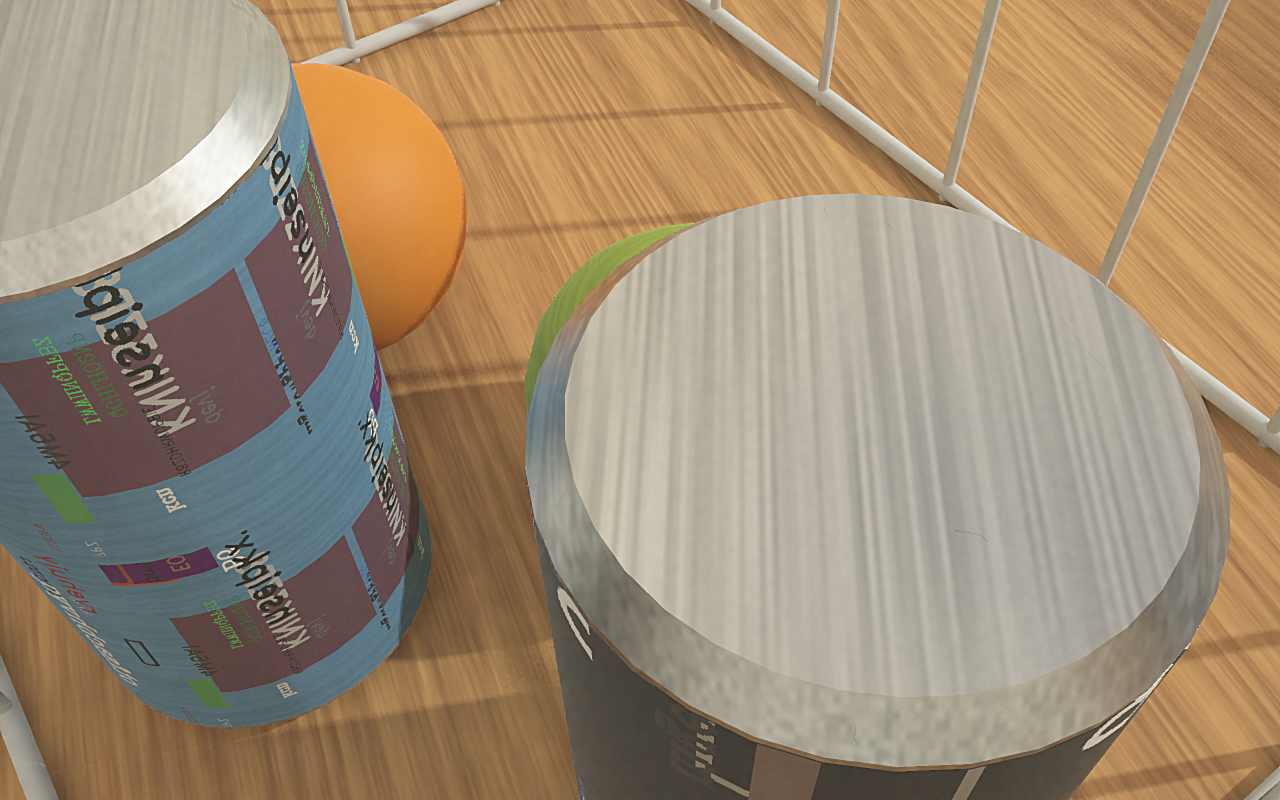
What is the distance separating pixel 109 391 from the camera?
14.0cm

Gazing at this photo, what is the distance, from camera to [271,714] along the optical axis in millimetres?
211

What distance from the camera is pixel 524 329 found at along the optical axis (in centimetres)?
27.8

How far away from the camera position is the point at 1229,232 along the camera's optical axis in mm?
294

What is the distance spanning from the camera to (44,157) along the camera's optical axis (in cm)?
13.3

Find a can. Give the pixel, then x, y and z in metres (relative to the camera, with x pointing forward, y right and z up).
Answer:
[864,510], at (0.101, 0.020, -0.010)

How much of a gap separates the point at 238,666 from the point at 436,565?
52mm

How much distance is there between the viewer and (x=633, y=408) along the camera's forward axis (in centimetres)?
10.9

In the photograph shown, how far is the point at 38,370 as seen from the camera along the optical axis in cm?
13.4

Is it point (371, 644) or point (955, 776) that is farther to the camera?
point (371, 644)

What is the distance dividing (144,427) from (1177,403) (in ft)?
0.39

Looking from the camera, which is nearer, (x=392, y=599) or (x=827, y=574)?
(x=827, y=574)

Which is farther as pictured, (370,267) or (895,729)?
(370,267)

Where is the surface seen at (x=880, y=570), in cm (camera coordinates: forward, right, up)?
(9.8, 2.0, -1.4)

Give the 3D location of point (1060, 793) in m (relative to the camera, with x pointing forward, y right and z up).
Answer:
(0.111, 0.040, -0.037)

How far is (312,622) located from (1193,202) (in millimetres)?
241

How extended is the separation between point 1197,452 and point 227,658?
152mm

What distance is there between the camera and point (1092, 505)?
101 millimetres
